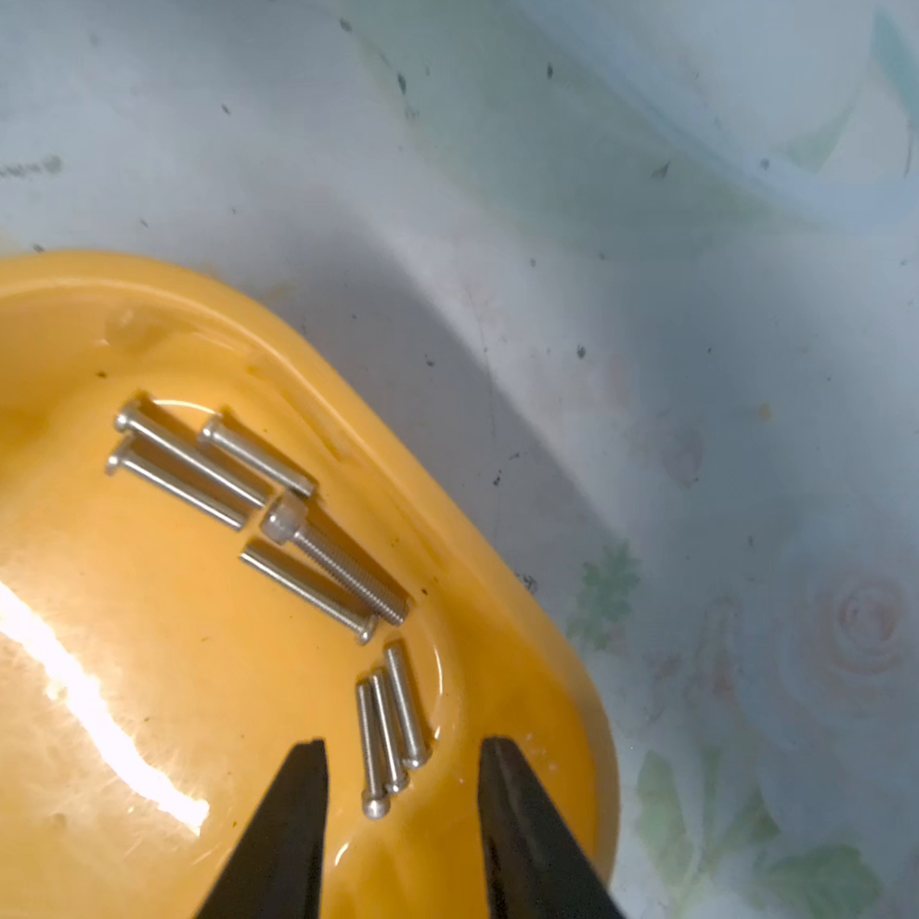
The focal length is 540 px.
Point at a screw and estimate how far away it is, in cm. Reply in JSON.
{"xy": [287, 527], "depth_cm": 15.2}
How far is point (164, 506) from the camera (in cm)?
14.8
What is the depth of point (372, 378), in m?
0.16
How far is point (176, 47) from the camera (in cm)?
15.0
